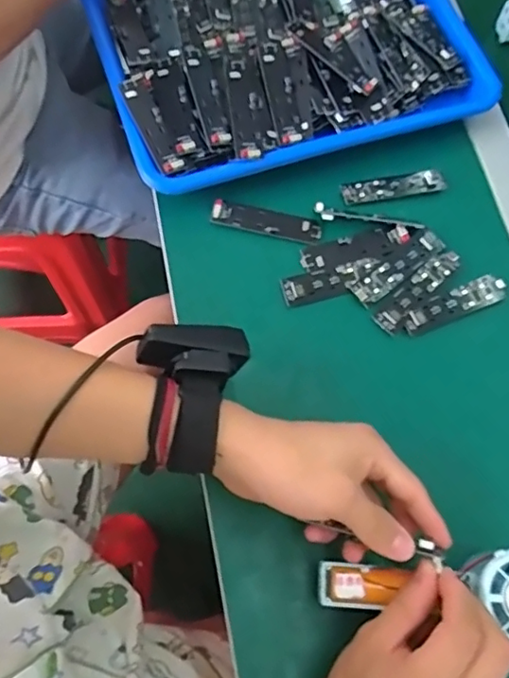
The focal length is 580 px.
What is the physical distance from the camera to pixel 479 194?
20.77 inches

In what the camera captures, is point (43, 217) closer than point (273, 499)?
No

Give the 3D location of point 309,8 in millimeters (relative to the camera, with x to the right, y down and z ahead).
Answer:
(51, -307, 529)

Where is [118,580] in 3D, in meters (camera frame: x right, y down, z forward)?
(-0.132, 0.233, 0.570)

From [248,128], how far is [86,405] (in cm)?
26.9

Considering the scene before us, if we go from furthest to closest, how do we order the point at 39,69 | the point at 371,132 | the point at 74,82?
1. the point at 74,82
2. the point at 39,69
3. the point at 371,132

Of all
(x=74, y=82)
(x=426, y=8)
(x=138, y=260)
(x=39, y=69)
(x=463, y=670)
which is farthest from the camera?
(x=138, y=260)

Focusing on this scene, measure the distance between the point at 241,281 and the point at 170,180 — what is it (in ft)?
0.334

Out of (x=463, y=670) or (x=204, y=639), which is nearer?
(x=463, y=670)

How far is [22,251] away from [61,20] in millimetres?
321

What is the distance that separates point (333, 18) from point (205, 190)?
0.692ft

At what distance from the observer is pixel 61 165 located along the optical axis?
69.6cm

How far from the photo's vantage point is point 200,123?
0.478 metres

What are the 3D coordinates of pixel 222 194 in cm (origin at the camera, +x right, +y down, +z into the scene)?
(-2.7, -12.2, 48.3)

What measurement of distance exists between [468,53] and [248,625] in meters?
0.529

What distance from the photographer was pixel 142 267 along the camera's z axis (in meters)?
1.073

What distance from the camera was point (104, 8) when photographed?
53.7 centimetres

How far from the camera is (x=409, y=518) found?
0.395 meters

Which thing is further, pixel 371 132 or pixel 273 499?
pixel 371 132

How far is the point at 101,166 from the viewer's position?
710mm

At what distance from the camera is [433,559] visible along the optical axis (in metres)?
0.362

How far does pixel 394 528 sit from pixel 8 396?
244mm

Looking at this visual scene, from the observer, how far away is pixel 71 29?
0.784 metres
